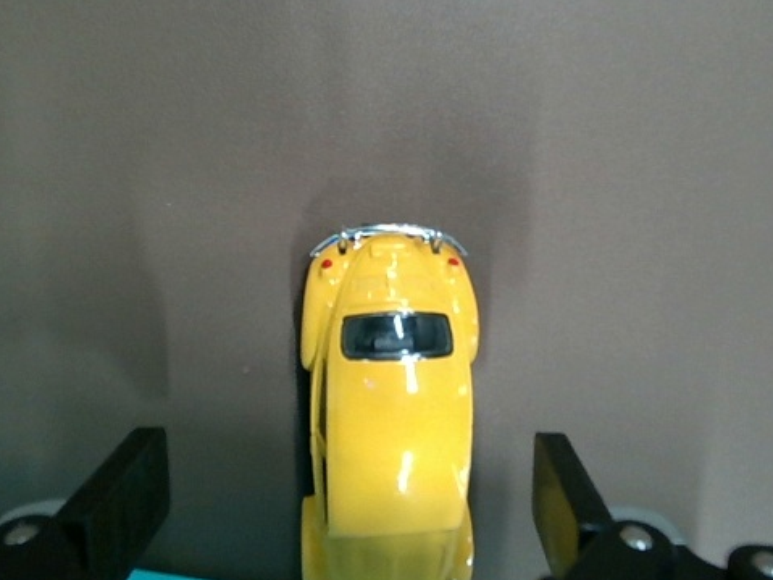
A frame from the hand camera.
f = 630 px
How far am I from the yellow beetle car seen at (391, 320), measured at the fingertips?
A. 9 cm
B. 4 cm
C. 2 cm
B.

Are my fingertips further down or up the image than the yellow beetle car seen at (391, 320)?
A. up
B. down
B.

